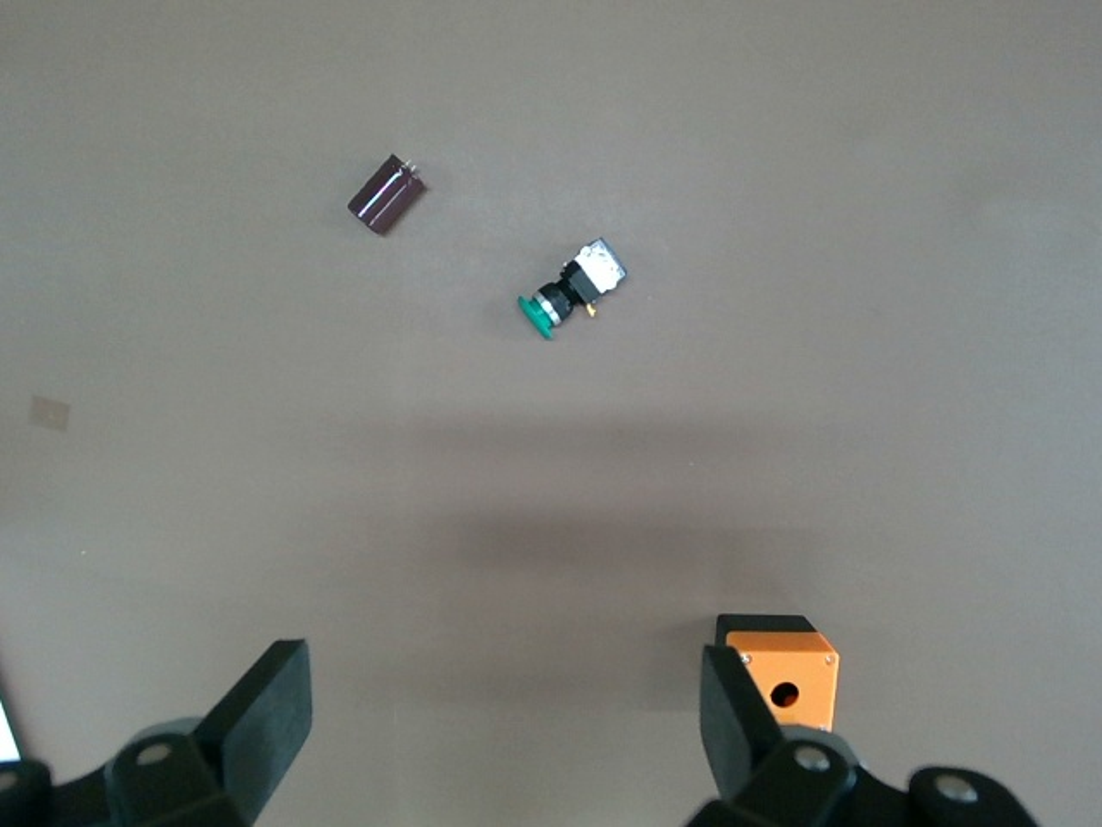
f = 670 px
Does nudging the green-capped button located at (567, 292) toward the left edge of the picture mean closing in on the dark block located at (386, 192) sideways?

yes

Looking from the camera, on which side of the green-capped button located at (567, 292) would you find the dark block located at (386, 192), left or right?

left

